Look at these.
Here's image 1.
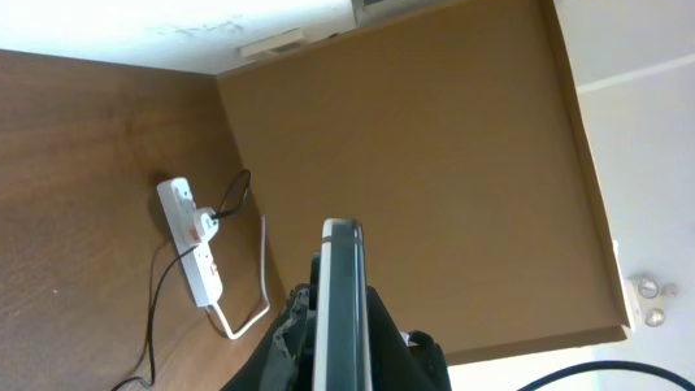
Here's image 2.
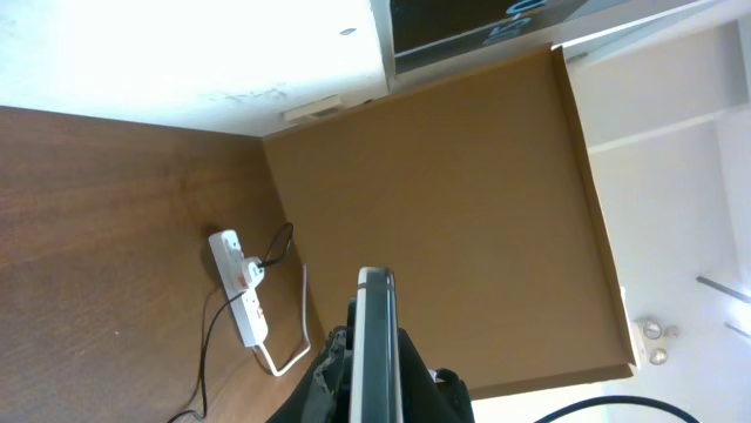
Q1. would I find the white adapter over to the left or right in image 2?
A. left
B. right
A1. A

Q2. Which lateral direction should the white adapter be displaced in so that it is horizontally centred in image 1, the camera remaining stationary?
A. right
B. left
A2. A

